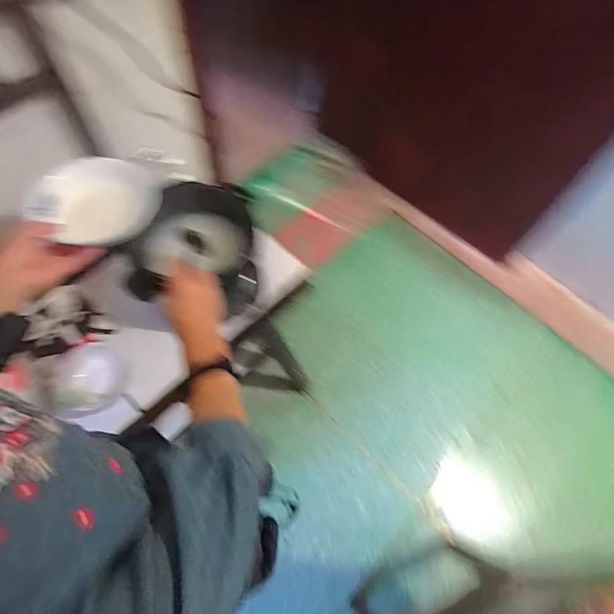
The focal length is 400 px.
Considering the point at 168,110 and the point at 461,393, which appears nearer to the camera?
the point at 168,110

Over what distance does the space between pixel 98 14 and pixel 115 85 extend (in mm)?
176

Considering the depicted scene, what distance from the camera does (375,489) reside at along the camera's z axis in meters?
1.326

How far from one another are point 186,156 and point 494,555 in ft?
4.683

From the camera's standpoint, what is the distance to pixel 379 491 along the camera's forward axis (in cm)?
132.6

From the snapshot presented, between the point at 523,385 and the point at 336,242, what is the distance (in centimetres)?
91.0

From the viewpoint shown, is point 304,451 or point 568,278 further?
point 568,278

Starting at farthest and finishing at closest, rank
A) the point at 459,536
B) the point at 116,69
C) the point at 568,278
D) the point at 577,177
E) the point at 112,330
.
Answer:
the point at 568,278
the point at 577,177
the point at 459,536
the point at 112,330
the point at 116,69

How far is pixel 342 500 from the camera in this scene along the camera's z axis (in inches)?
50.96

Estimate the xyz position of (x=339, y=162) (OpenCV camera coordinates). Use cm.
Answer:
(15.1, -66.8, 185.5)

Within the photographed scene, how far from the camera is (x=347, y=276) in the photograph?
167.0 centimetres

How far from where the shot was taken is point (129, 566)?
0.226 metres

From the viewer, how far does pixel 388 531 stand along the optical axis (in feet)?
4.153

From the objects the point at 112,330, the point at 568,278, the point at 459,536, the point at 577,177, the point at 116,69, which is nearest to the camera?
the point at 116,69

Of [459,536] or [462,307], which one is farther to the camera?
[462,307]

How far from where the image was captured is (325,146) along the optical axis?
186.7 cm

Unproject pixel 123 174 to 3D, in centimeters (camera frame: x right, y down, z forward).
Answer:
(-29.3, -21.1, 64.0)

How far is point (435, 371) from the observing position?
150.3 cm

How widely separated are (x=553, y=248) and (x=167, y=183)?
1430 mm

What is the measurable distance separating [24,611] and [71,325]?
33.06 inches

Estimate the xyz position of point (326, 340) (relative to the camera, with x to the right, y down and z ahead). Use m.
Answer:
(0.074, 0.130, 1.541)

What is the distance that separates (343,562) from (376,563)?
10.0 cm

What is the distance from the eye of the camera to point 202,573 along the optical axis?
0.249 meters
